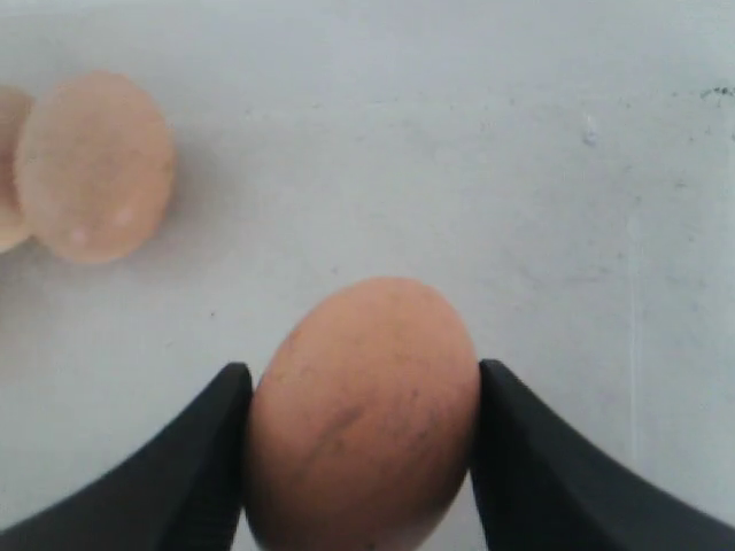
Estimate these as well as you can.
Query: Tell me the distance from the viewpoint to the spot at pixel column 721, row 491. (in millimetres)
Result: Approximately 142 millimetres.
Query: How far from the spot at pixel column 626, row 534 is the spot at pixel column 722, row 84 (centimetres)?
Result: Approximately 15.3 centimetres.
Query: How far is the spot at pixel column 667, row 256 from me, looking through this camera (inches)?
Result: Approximately 6.3 inches.
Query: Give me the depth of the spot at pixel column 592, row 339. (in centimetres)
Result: Approximately 15.9 centimetres.
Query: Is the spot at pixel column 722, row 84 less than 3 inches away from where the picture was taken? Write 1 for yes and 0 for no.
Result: 0
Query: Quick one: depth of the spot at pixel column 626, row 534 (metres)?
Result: Approximately 0.064 metres.
